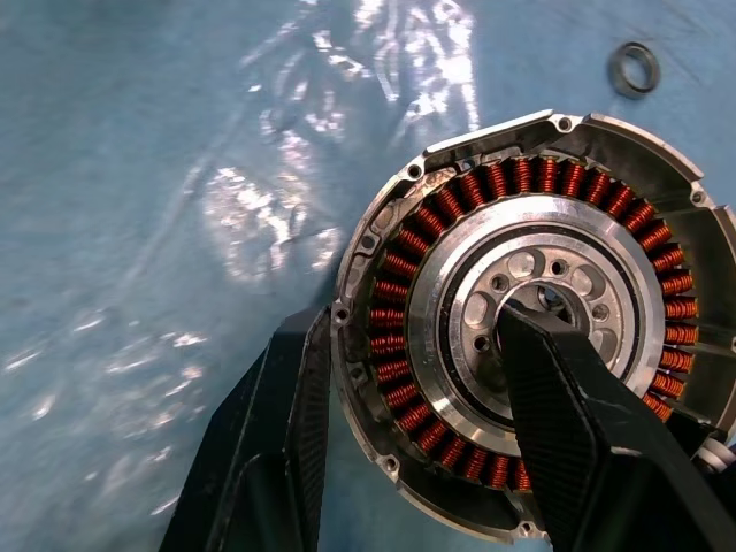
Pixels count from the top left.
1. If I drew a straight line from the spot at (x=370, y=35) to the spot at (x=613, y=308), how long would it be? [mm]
103 millimeters
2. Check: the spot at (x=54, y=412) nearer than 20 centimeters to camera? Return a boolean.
True
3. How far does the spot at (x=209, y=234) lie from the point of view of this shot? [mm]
118 millimeters
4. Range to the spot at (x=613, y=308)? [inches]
4.0 inches
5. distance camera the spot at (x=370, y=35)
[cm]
13.6 centimeters
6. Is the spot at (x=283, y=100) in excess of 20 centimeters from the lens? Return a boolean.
False
